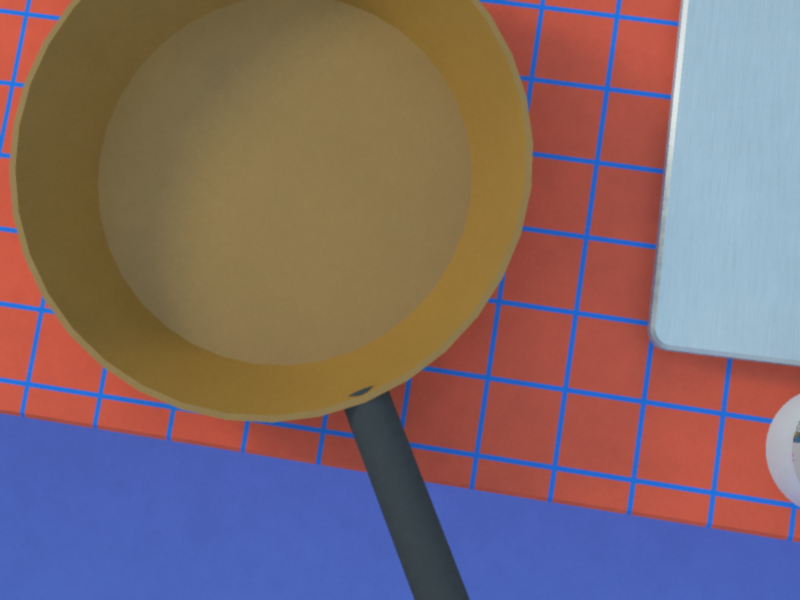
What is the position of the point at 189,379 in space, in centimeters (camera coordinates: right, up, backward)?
(-9.7, -3.7, -47.9)

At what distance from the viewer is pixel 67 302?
1.563 feet

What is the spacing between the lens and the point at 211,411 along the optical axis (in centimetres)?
46.1

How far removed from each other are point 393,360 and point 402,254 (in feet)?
0.192

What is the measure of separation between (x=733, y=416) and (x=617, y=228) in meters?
0.104

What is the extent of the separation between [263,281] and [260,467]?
642 millimetres

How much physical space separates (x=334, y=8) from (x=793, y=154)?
0.764 feet

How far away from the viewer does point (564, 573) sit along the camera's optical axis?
3.552 feet

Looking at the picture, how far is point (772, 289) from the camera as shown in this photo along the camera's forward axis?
18.97 inches

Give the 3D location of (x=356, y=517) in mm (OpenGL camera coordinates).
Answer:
(-46, -230, -1103)

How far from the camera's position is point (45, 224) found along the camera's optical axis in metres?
0.487

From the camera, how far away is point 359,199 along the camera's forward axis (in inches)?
20.03

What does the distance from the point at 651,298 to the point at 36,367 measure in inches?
11.86

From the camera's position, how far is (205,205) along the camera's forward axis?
513 mm

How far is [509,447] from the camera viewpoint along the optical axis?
49.5cm

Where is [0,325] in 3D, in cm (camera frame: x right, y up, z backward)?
(-19.9, -1.3, -51.8)

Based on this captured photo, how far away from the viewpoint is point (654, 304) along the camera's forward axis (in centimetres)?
48.6

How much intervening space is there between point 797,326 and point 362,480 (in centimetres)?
69.0
